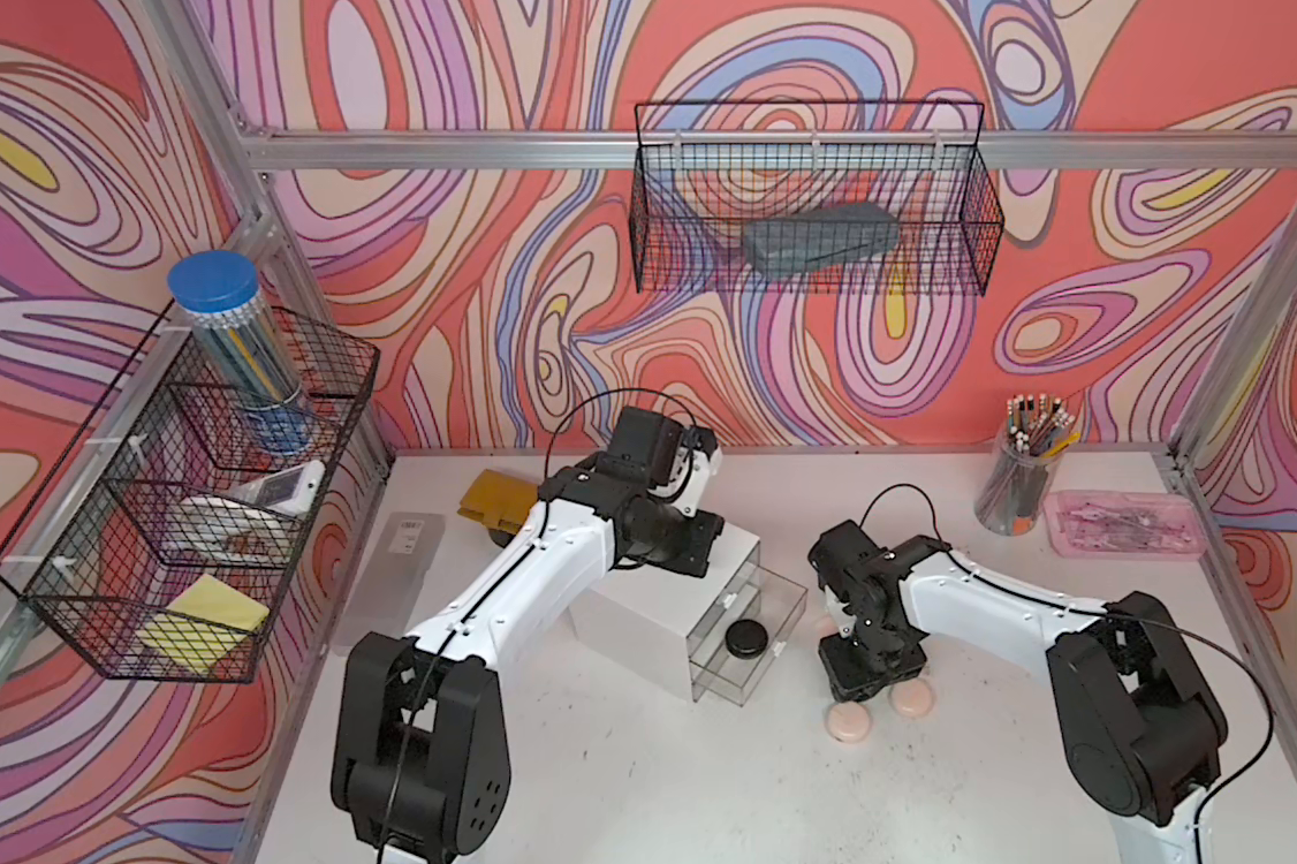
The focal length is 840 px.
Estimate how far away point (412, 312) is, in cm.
108.7
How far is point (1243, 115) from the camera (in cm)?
91.4
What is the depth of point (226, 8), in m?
0.82
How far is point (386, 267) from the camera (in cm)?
103.2
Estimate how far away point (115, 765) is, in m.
0.76
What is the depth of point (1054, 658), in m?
0.56
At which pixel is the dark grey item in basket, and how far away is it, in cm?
(809, 235), 89.6 cm
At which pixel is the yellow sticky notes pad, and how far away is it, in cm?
(209, 622), 64.0 cm
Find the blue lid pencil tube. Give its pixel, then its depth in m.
(221, 295), 0.711 m
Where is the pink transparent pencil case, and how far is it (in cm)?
(1084, 523), 113.9 cm
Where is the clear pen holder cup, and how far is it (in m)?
(1017, 498), 1.101 m
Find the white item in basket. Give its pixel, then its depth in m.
(289, 491), 0.742 m
